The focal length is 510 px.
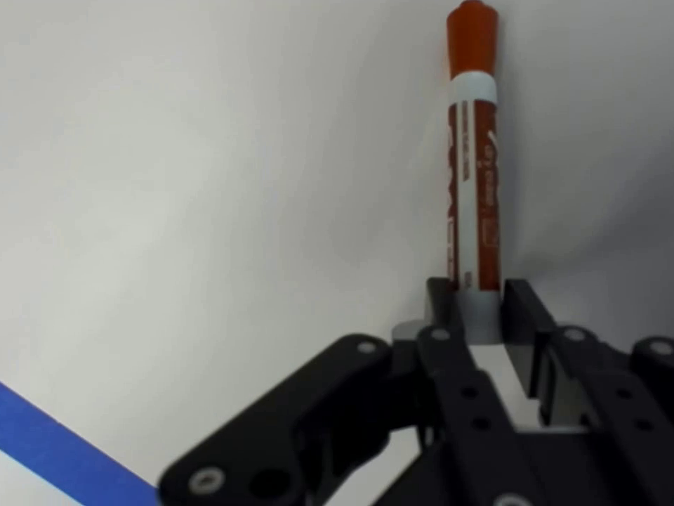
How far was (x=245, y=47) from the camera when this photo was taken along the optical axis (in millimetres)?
193

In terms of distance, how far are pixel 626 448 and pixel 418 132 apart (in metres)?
0.140

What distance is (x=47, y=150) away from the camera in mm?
204

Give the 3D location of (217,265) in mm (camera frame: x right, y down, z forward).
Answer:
(-46, 5, 205)

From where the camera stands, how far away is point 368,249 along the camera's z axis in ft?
0.658

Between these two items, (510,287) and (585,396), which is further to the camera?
(510,287)

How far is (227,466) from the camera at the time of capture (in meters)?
0.086

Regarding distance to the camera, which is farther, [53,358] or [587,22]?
[53,358]

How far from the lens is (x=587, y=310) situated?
0.655 ft

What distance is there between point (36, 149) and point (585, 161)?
208mm

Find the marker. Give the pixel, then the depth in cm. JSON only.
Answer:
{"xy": [474, 190], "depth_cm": 17.2}

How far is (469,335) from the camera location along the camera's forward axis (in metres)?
0.165

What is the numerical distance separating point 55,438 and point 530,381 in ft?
0.624

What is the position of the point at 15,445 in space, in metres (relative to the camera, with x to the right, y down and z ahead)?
(-0.129, 0.078, 0.221)

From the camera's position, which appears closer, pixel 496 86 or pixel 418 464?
pixel 418 464

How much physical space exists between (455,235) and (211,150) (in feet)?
0.317

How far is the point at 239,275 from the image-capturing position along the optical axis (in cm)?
20.5

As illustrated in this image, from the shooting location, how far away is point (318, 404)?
10.0 centimetres
